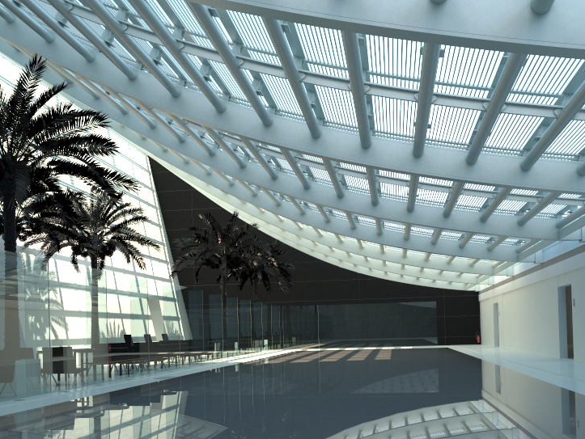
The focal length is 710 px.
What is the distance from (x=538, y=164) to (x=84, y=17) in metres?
8.01

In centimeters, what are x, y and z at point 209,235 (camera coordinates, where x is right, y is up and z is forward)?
(-389, -78, 3311)

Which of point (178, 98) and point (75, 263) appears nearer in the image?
point (178, 98)

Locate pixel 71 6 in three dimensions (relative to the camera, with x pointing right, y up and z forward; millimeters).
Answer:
(-3394, 3235, 11359)

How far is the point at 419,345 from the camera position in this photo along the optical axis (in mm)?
41376

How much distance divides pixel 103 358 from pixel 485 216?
10.0 metres

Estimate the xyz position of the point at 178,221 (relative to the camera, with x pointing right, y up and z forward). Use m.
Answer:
(-7.40, -0.15, 46.07)

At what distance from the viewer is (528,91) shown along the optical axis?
33.3 ft

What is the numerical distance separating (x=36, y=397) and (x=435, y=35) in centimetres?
953

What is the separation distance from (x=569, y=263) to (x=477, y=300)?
22.4 m

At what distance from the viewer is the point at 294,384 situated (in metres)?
14.6

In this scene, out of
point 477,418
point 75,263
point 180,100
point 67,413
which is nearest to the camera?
point 477,418

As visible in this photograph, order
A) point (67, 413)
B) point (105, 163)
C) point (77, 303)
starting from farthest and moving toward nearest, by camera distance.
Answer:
point (105, 163)
point (77, 303)
point (67, 413)

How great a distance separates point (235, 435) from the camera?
24.5ft

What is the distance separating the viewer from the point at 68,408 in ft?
35.4

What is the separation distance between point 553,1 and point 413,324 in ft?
118

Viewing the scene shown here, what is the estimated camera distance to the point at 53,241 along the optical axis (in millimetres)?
23037

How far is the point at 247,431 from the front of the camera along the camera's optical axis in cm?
776

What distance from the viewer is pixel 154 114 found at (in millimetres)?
17875

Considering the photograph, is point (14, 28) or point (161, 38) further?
point (14, 28)

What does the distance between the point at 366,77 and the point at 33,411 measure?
7159 millimetres

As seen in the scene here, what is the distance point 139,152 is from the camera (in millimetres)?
45304

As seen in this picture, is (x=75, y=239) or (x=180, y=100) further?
(x=75, y=239)
